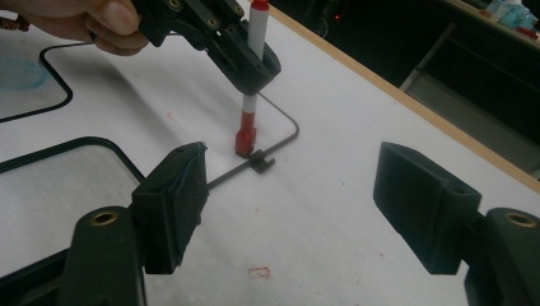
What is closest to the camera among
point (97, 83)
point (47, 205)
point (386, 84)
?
point (47, 205)

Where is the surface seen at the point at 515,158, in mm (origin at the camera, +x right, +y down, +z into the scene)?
(1226, 30, 1372)

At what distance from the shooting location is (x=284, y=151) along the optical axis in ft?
0.844

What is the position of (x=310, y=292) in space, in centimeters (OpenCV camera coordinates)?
(2.6, 8.8, 17.4)

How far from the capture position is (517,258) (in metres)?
0.053

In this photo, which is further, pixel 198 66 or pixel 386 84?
pixel 386 84

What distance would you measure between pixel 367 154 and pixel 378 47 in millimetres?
1628

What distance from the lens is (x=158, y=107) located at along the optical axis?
0.240 m

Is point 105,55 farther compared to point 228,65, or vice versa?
point 105,55

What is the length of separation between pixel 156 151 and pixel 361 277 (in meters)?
0.173

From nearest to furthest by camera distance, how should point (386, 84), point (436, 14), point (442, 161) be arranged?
1. point (442, 161)
2. point (386, 84)
3. point (436, 14)

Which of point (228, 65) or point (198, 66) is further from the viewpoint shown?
point (198, 66)

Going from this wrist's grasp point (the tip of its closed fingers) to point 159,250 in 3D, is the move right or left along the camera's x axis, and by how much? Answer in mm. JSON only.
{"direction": "left", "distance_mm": 36}

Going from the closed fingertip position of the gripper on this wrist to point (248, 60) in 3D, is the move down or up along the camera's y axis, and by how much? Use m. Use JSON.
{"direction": "up", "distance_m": 0.060}

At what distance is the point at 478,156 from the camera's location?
372mm

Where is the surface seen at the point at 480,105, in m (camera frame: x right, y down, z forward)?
(1.068, -0.240, 1.388)

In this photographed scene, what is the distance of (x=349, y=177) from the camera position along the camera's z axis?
0.856ft

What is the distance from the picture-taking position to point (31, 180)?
6.59 inches

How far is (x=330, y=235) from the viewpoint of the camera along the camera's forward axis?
8.20 inches

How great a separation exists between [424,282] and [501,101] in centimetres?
154.6

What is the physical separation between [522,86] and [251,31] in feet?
5.325

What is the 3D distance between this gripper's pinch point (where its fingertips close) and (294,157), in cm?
14.5

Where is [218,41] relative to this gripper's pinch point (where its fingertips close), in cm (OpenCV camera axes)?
(-3.9, -7.2, 5.0)

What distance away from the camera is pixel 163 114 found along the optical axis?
0.774 feet

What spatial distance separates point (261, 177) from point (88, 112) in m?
0.143

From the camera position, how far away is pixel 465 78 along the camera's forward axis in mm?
1389
